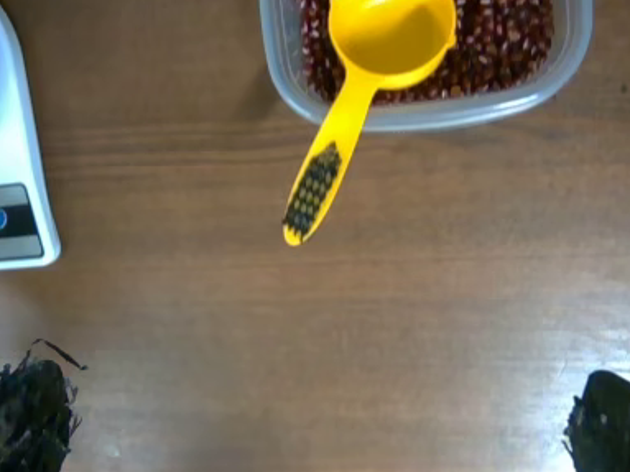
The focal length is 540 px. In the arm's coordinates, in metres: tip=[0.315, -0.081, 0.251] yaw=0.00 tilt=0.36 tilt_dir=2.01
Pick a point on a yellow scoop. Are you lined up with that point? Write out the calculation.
Yellow scoop: at (392, 10)
Going straight down, the gripper lands at: (393, 212)
Gap right in the image ≈ 0.000 m
Gap up in the image ≈ 0.115 m
Image right, in the arm's axes = (cos(yaw), sin(yaw)) = (cos(0.00), sin(0.00)) = (1.000, 0.000)
Image up, in the arm's axes = (-sin(yaw), cos(yaw)) = (0.000, 1.000)
Move = gap right × image right + gap up × image up = 0.000 × (1.000, 0.000) + 0.115 × (0.000, 1.000) = (0.000, 0.115) m
New position = tip + move = (0.315, -0.081) + (0.000, 0.115) = (0.315, 0.034) m
Length of the move = √(0.000² + 0.115²) = 0.115 m
Lined up (within 0.02 m)? 0.115 ≥ 0.02, so no
